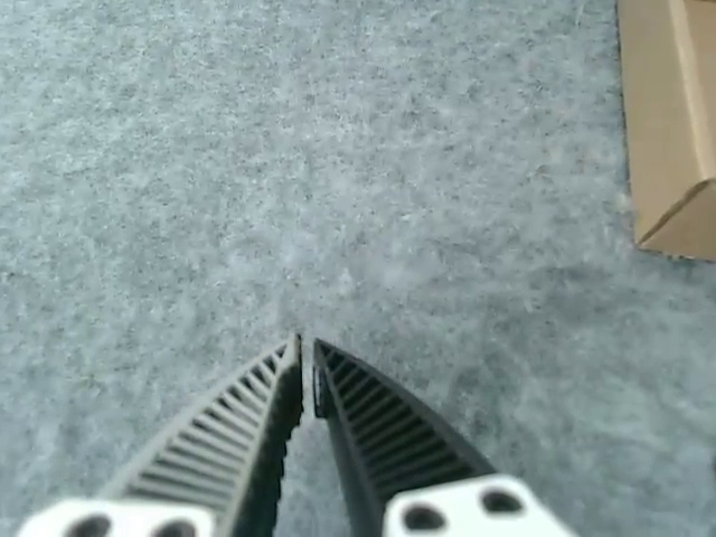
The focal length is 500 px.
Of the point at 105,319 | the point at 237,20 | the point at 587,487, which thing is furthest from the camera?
the point at 237,20

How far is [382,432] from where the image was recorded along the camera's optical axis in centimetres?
9.5

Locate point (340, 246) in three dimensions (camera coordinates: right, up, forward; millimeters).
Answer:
(-7, 10, 193)

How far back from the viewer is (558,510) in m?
0.152

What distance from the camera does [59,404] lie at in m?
0.177

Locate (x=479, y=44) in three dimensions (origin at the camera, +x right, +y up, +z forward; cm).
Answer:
(5.5, 10.4, 23.1)

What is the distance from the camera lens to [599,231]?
0.187 meters

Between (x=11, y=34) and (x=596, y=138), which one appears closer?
(x=596, y=138)

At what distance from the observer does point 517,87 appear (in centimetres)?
21.7

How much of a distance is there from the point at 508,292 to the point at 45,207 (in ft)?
0.620

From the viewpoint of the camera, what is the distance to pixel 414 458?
0.288 ft

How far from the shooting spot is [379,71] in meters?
0.227

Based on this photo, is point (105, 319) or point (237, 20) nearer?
point (105, 319)

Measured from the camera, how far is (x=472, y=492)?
0.075 metres

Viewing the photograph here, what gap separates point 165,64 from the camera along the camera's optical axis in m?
0.239

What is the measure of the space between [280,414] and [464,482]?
0.139 ft

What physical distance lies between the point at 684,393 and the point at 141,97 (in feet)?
0.807

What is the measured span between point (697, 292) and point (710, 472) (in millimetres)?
59

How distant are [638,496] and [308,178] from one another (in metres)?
0.159

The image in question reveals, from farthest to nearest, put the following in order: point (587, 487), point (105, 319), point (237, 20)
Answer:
point (237, 20) → point (105, 319) → point (587, 487)

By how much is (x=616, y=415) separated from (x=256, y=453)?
12.4 cm

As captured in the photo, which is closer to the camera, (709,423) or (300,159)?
(709,423)

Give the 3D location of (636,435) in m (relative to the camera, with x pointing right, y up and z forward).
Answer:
(0.087, -0.051, 0.159)
